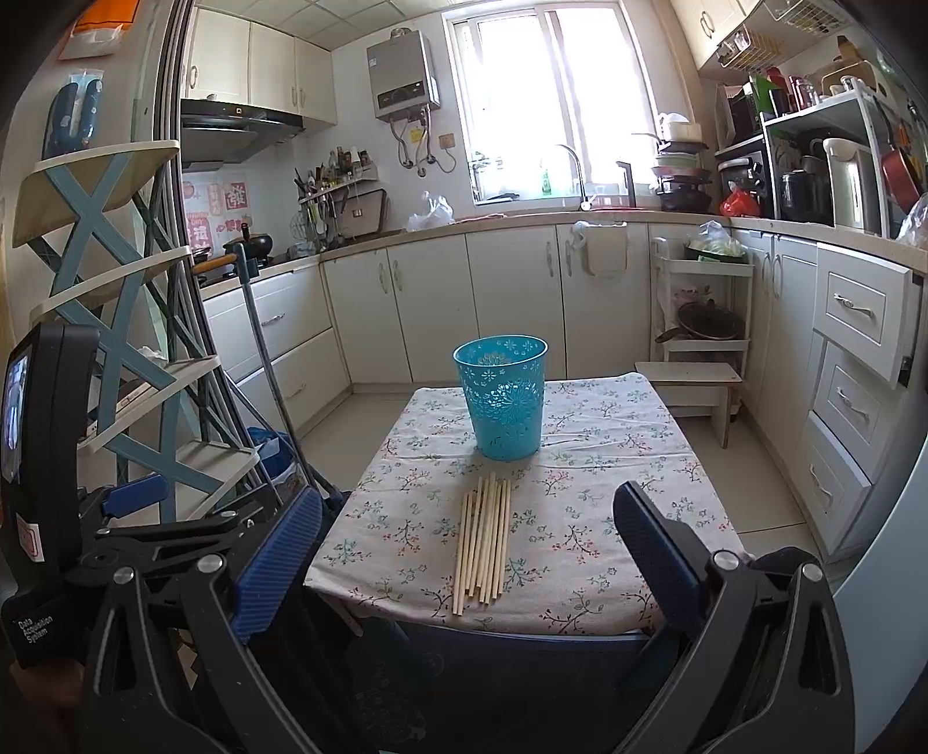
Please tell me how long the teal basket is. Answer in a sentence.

I'd put the teal basket at 19.4cm.

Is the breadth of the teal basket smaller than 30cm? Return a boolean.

True

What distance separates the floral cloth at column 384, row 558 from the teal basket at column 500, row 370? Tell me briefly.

About 27.1cm.

